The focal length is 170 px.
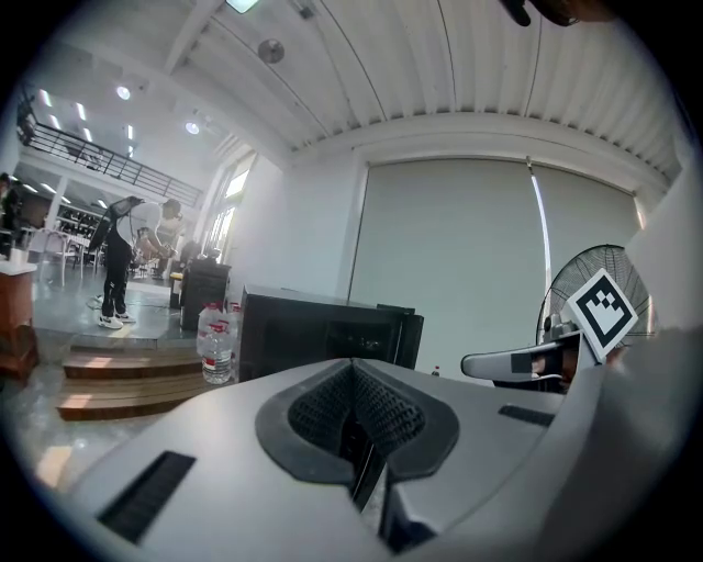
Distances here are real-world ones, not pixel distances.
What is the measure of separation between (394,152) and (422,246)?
129.5cm

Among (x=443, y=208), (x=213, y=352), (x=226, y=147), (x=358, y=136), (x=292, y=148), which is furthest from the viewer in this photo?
(x=226, y=147)

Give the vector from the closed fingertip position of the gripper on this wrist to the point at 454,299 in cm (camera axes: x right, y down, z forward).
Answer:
(88.4, 11.9, 121.7)

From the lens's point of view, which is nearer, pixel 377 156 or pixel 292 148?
pixel 377 156

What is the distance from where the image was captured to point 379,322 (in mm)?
443

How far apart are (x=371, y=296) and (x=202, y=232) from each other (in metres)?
4.81

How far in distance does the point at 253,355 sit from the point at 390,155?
2394 mm

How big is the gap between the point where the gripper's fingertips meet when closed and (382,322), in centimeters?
35.4

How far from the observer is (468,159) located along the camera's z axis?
143.2 cm

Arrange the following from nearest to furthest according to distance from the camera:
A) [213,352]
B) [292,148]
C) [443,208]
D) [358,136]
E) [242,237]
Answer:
[213,352] < [443,208] < [358,136] < [292,148] < [242,237]

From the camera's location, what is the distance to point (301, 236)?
1.93 m

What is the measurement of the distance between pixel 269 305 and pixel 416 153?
7.462 feet

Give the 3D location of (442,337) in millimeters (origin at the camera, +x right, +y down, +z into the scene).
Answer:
(781, 510, 1311)

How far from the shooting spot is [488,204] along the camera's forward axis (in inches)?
50.70

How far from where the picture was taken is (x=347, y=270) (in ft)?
5.72

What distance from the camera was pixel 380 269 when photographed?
5.527 ft

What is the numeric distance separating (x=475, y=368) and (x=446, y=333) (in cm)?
139.7

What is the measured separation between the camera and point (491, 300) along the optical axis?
1.18 metres

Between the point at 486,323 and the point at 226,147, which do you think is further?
the point at 226,147

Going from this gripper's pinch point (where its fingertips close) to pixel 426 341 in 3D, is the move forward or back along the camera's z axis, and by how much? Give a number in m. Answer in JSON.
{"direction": "forward", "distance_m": 1.254}

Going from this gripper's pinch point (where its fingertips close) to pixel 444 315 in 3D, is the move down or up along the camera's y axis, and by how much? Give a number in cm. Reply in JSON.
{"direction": "down", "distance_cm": 26.5}

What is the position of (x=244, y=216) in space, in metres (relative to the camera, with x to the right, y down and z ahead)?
(-2.077, -1.206, 2.740)

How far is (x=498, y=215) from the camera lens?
123.3 centimetres

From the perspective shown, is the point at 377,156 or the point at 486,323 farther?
the point at 377,156

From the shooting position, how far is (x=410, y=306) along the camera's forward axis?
4.886 feet

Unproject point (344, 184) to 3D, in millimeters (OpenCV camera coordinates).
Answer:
(-101, -1117, 1797)

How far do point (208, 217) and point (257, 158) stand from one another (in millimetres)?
2105
